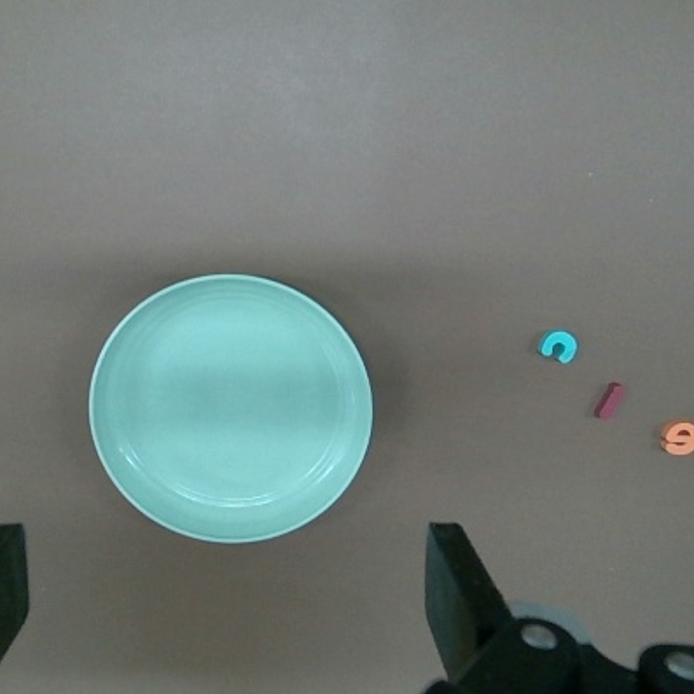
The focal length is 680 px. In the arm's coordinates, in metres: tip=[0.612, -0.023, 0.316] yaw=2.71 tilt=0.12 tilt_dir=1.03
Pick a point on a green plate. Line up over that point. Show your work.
Green plate: pixel (233, 388)
Going straight down, the gripper lands at: (261, 285)
Error right in the picture ≈ -0.023 m
Error up in the picture ≈ -0.080 m
Picture right, in the arm's axes = (cos(yaw), sin(yaw)) = (cos(2.71), sin(2.71)) = (-0.908, 0.418)
Picture up, in the arm's axes = (-sin(yaw), cos(yaw)) = (-0.418, -0.908)
Move = error right × picture right + error up × picture up = -0.023 × (-0.908, 0.418) + (-0.080) × (-0.418, -0.908) = (0.054, 0.063) m
Target = tip + move = (0.612, -0.023) + (0.054, 0.063) = (0.666, 0.040) m
Distance to move = √(0.054² + 0.063²) = 0.083 m
Already lined up (within 0.02 m)? 0.083 ≥ 0.02, so no
